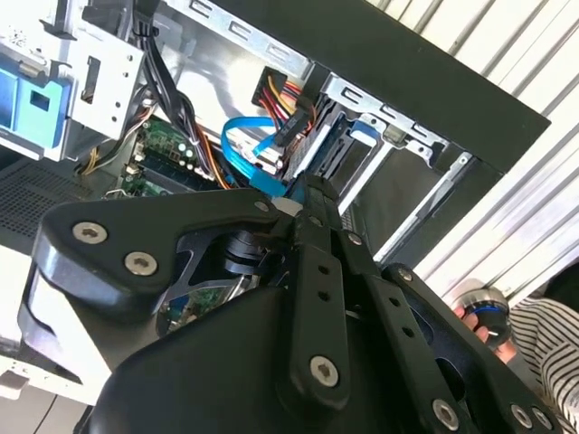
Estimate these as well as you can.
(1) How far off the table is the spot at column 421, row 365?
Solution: 15.3 cm.
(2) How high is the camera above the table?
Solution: 20.4 cm.
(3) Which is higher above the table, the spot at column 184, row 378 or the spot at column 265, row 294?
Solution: The spot at column 184, row 378.
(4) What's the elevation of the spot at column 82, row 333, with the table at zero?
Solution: 16.5 cm.
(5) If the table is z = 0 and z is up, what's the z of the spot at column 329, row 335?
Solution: 15.5 cm.
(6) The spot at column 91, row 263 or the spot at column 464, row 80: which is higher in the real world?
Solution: The spot at column 91, row 263.
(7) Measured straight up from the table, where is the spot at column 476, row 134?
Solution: 0.0 cm.
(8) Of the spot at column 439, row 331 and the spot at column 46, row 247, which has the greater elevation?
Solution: The spot at column 46, row 247.
